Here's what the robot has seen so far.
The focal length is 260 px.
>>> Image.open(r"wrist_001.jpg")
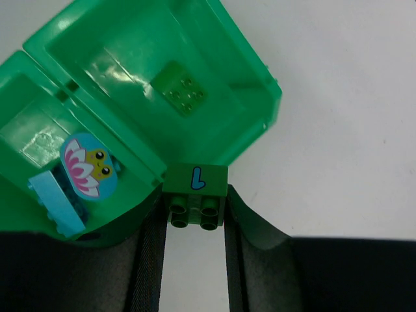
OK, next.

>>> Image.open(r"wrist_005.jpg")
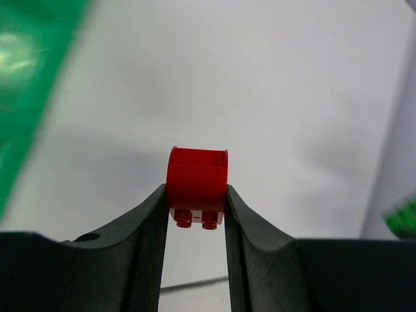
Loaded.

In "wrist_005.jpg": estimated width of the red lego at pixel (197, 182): 3 centimeters
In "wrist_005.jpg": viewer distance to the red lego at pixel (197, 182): 13 centimeters
